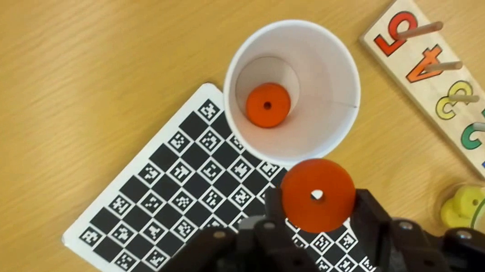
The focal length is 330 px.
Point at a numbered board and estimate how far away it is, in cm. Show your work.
Position in the image: (404, 55)
Edge pixels: (422, 110), (468, 70)
Size in pixels = √((468 − 422)² + (110 − 70)²) = 61 px
Real size ≈ 5.6 cm
Distance = focal length × real size ÷ size in pixels = 330 × 5.6 ÷ 61 = 30.3 cm
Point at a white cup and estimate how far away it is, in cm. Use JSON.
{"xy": [293, 55], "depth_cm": 26.8}
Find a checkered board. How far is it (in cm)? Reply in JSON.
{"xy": [190, 186], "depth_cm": 31.5}
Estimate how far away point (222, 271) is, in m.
0.113
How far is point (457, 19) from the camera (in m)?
0.319
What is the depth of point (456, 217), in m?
0.352
